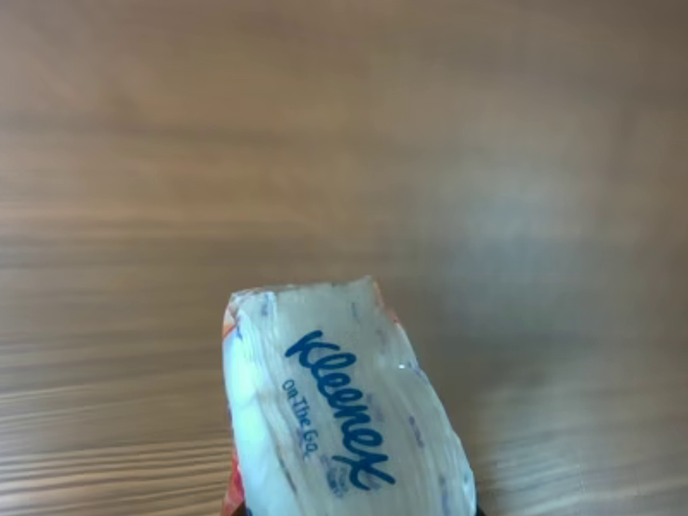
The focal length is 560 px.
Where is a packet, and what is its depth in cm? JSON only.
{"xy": [353, 479], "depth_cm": 7.3}
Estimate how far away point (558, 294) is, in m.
0.41
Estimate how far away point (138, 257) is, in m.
0.29
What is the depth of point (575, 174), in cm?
38.9
